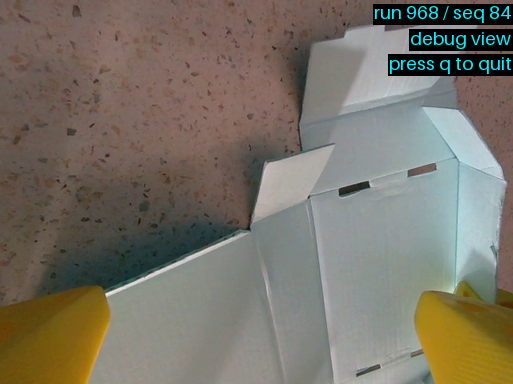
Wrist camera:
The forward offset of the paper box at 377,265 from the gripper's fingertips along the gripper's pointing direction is 9 centimetres.
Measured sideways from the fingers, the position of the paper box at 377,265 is 7 centimetres right.
